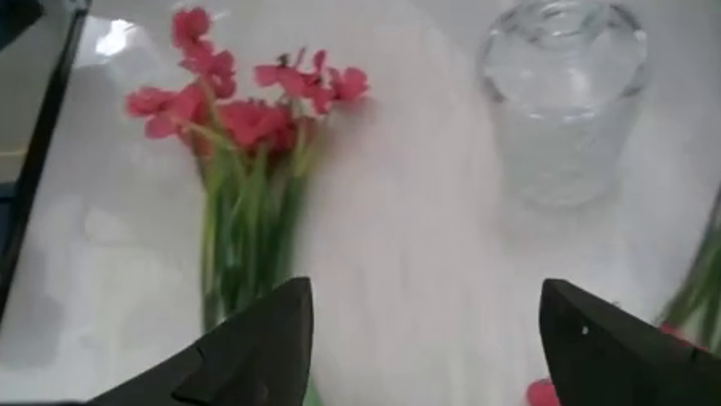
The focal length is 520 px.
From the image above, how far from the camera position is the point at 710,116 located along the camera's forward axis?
0.837ft

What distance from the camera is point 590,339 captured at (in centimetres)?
8.1

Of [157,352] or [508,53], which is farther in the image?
[157,352]

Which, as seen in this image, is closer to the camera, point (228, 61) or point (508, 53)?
point (508, 53)

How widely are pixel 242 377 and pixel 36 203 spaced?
38.2 centimetres

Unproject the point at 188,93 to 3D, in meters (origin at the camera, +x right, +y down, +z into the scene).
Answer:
(-0.102, -0.065, 0.312)

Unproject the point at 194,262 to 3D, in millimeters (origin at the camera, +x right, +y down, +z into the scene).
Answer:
(-97, 35, 306)

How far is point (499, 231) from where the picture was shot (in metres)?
0.257

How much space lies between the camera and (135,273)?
1.033ft

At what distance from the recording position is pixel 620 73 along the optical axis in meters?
0.188

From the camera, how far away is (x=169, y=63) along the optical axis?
426 mm

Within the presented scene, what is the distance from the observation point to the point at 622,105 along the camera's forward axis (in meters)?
0.192

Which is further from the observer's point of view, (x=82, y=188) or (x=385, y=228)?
(x=82, y=188)

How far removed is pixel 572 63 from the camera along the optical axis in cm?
19.0

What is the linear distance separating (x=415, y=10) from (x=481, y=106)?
0.107 m

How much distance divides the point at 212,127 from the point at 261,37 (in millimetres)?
131

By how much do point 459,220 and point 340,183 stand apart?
0.248ft

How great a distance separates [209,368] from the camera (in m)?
0.067

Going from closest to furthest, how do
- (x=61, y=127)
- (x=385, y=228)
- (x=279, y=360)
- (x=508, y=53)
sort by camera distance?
(x=279, y=360) < (x=508, y=53) < (x=385, y=228) < (x=61, y=127)

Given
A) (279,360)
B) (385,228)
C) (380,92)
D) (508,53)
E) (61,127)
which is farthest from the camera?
(61,127)

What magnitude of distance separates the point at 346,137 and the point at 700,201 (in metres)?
0.194

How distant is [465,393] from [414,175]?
12.2 centimetres

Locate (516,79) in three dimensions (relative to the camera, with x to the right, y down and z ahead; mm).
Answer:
(62, -49, 202)
